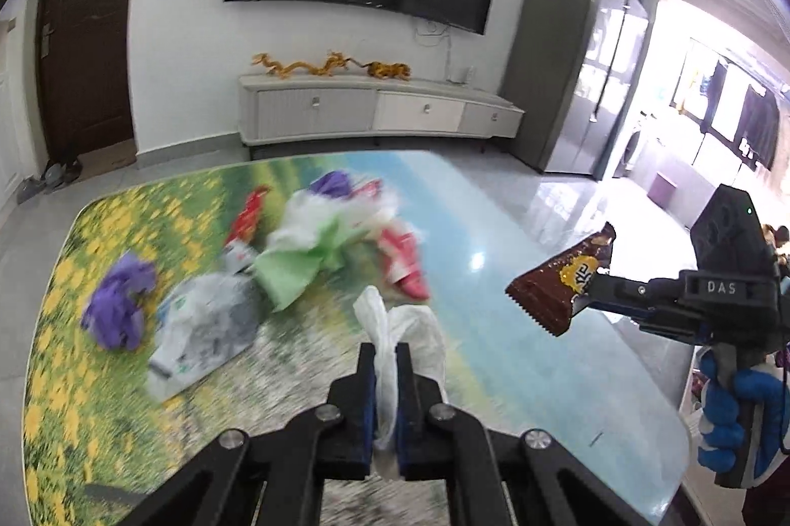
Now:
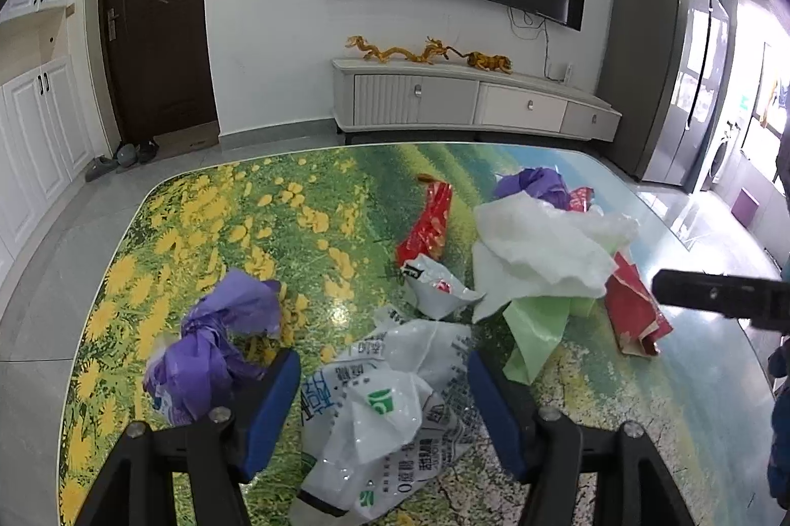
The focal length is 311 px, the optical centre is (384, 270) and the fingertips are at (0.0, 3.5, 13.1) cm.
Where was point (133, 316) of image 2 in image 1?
[73, 295]
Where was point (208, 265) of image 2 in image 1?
[118, 258]
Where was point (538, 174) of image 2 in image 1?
[326, 178]
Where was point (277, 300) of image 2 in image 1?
[154, 272]
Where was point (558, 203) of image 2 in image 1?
[339, 194]
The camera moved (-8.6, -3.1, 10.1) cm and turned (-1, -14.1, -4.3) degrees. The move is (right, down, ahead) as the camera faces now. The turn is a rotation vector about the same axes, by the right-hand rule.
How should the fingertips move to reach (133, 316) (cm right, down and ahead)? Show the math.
In image 1: (73, 295)
Lens distortion: too large to triangulate
Depth ≈ 15.3 cm
Right of the camera ≈ -16.5 cm
Down from the camera ≈ 3.0 cm
Offset = (right, down, depth) - fingertips = (-16.5, 3.0, 15.3) - (0.0, 3.5, 13.1) = (-16.5, -0.5, 2.2) cm
Would closing now pinch that exact spot? no
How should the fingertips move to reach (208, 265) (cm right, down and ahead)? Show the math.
In image 1: (118, 258)
Lens distortion: too large to triangulate
Depth ≈ 18.7 cm
Right of the camera ≈ -12.0 cm
Down from the camera ≈ -0.3 cm
Offset = (right, down, depth) - fingertips = (-12.0, -0.3, 18.7) - (0.0, 3.5, 13.1) = (-12.0, -3.8, 5.6) cm
Would closing now pinch that exact spot? no
